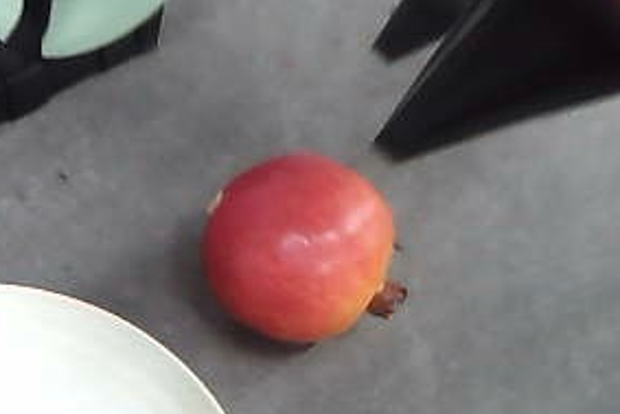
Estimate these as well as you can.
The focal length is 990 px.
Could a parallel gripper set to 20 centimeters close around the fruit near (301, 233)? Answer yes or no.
Yes.
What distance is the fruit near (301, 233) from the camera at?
41 centimeters.
